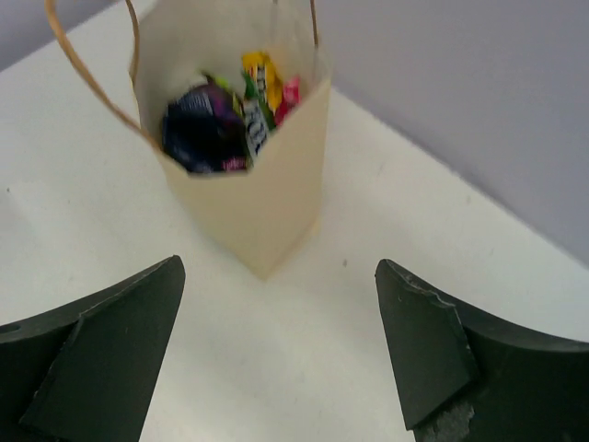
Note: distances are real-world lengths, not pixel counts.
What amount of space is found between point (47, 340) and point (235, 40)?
391 millimetres

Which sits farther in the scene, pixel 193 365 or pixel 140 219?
pixel 140 219

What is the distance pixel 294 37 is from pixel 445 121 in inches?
9.96

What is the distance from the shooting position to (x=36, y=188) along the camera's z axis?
0.56m

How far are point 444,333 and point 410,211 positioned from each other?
1.487 ft

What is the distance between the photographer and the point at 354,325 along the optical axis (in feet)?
1.48

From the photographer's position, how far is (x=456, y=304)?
9.7 centimetres

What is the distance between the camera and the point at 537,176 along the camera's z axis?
44.1cm

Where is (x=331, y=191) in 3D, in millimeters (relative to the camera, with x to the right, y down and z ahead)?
(54, -51, 533)

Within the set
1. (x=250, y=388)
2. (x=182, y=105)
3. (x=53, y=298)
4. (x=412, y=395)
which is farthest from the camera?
(x=53, y=298)

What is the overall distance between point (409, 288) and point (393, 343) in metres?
0.03

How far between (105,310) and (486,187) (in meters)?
0.54

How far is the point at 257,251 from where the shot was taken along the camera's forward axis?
1.296 feet

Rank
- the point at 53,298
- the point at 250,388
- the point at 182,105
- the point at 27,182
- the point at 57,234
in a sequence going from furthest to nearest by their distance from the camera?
the point at 27,182 → the point at 57,234 → the point at 53,298 → the point at 250,388 → the point at 182,105

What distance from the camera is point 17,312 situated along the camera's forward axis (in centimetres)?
47.8

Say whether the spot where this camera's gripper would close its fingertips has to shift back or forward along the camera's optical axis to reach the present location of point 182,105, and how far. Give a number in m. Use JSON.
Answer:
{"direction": "forward", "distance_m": 0.190}

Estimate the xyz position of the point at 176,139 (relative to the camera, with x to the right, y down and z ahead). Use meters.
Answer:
(-0.114, -0.083, 0.345)

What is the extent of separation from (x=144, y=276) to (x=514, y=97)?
1.430 feet

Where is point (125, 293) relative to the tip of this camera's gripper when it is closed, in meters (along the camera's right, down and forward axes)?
(-0.041, 0.002, -0.049)

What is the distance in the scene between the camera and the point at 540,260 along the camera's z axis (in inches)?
18.80

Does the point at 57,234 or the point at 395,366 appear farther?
the point at 57,234

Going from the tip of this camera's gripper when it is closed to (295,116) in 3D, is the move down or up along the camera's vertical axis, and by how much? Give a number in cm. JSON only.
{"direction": "up", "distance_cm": 10.0}

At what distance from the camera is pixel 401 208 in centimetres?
51.8

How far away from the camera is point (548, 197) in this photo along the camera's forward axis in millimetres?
449

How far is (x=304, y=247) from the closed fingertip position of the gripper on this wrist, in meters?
0.35

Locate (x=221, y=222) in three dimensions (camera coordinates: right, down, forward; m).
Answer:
(-0.072, -0.004, 0.353)

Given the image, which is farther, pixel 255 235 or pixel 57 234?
pixel 57 234
